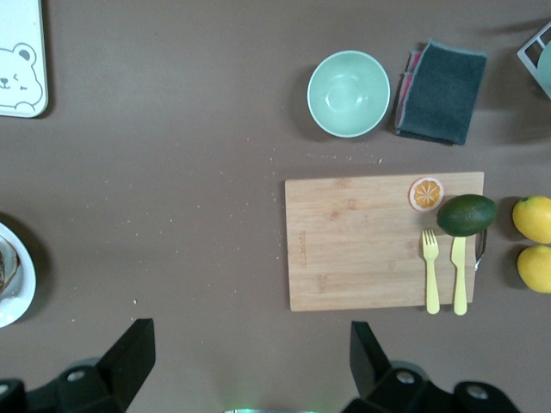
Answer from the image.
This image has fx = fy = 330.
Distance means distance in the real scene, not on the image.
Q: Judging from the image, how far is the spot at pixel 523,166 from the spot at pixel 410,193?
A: roughly 19.8 centimetres
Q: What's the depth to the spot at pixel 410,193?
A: roughly 54.3 centimetres
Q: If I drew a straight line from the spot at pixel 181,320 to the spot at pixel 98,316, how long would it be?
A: roughly 15.5 centimetres
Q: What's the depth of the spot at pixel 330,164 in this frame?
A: roughly 55.1 centimetres
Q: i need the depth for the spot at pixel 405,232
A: roughly 56.0 centimetres
